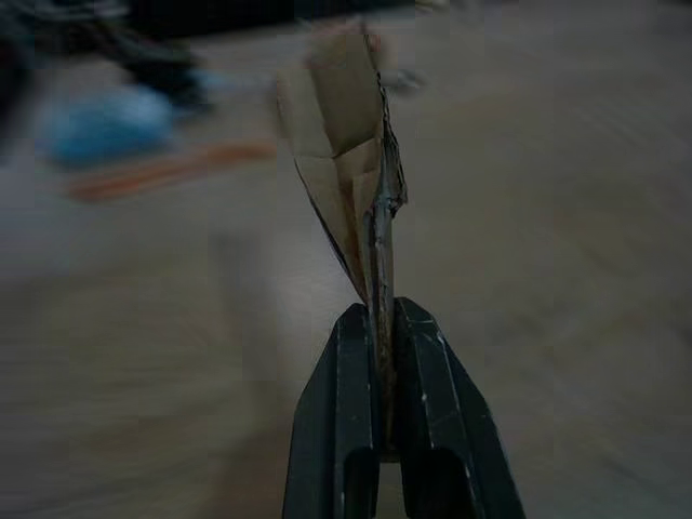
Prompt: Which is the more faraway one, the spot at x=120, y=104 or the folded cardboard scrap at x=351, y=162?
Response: the spot at x=120, y=104

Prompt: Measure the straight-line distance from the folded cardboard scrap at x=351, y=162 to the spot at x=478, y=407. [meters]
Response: 0.074 m

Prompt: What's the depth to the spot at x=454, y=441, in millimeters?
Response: 65 mm

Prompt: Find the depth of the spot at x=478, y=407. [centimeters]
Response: 7.2 cm

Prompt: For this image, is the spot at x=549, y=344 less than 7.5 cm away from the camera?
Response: nope

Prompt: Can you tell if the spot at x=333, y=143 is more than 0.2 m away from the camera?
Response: nope

